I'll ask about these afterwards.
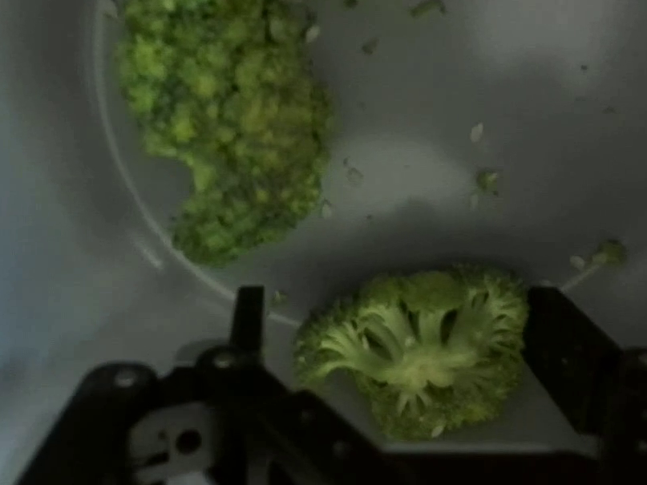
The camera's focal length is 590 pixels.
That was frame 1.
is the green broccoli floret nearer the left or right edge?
right
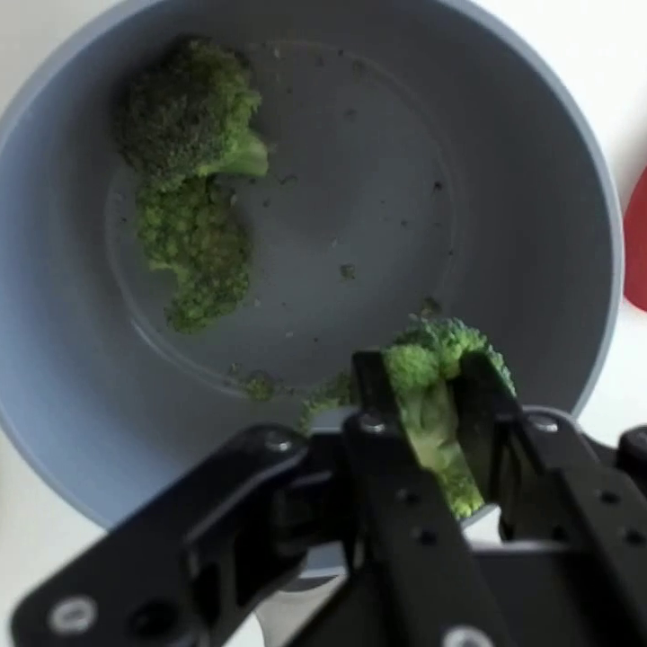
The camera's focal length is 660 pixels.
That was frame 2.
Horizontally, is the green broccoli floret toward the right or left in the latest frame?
left
